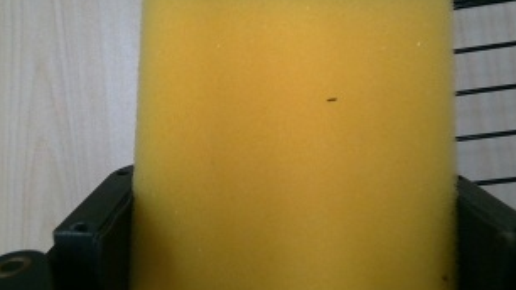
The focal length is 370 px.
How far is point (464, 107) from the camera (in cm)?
17.5
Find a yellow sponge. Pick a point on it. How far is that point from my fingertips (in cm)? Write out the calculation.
Where the fingertips would meet: at (274, 177), depth: about 11.2 cm
Yellow sponge: at (294, 176), depth: about 7.3 cm
Forward = object depth - fingertip depth = 7.3 - 11.2 = -3.9 cm
Right of the fingertips: about 0.1 cm
Down from the fingertips: about -0.3 cm
Distance = sqrt(forward^2 + right^2 + down^2) = sqrt((-3.9)^2 + 0.1^2 + (-0.3)^2) = 3.9 cm
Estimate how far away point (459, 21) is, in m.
0.179
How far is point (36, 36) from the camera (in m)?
0.201
